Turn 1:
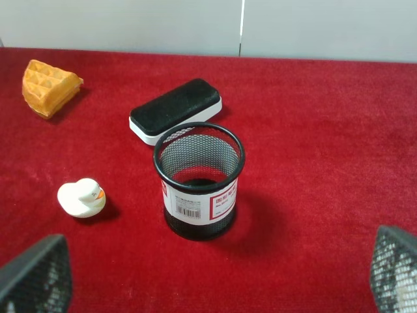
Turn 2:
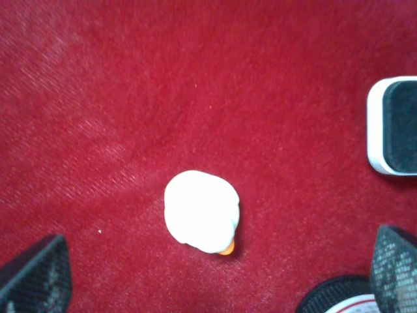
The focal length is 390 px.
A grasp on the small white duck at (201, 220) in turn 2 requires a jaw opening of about 46 millimeters.
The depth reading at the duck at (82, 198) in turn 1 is 423 millimeters.
